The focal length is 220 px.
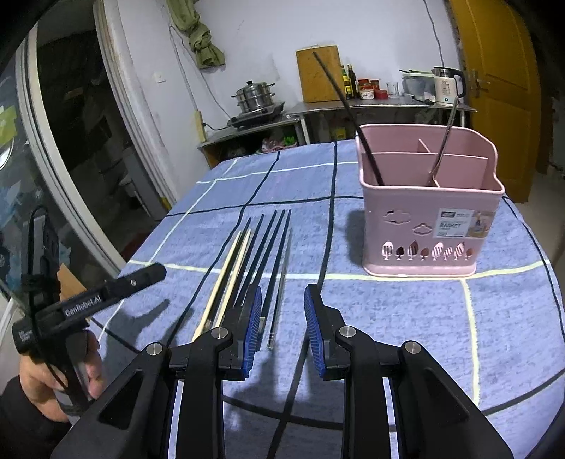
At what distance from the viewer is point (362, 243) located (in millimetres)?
264

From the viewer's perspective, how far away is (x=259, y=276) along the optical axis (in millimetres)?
269

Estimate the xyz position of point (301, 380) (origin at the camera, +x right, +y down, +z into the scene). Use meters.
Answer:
(0.018, 0.124, 0.159)

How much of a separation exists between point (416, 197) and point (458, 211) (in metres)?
0.04

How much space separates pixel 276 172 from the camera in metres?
0.50

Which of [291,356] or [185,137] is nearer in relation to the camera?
[291,356]

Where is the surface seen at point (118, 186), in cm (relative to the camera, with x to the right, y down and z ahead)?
(-262.8, -82.1, 273.1)

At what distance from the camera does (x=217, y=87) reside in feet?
4.73

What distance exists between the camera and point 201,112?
4.336 ft

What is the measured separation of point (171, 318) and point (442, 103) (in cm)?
145.0

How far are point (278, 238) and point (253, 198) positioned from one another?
0.15 m

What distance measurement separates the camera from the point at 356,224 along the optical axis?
29.0 centimetres

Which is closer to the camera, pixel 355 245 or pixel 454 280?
pixel 454 280

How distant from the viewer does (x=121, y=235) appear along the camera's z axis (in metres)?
2.25

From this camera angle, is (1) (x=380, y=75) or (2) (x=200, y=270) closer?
(2) (x=200, y=270)

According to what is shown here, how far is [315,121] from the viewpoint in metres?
1.33

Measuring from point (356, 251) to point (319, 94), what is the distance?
1.48 meters

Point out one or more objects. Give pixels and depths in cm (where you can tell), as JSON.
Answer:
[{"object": "pink utensil basket", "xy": [429, 208], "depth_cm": 15.1}, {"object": "metal utensil", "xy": [443, 144]}, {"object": "dark chopstick", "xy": [349, 113], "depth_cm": 16.8}]
